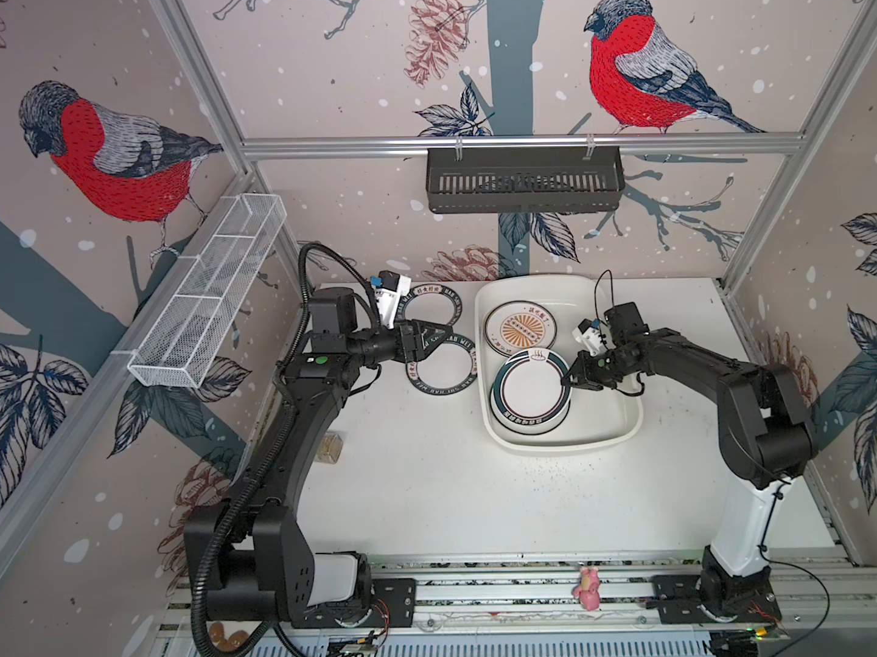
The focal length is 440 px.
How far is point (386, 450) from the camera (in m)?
0.915
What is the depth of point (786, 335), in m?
1.025
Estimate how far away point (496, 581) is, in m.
0.783
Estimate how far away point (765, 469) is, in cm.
52.3
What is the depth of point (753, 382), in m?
0.567
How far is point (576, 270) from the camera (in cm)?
125.0
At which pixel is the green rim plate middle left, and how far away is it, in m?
(449, 370), 1.089 m
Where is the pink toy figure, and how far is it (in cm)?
(586, 590), 73.5 cm
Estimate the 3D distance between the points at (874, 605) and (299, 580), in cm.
91.6
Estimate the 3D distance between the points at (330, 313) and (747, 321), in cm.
107.4
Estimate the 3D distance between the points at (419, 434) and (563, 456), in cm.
30.7
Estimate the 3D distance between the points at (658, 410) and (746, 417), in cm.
46.8
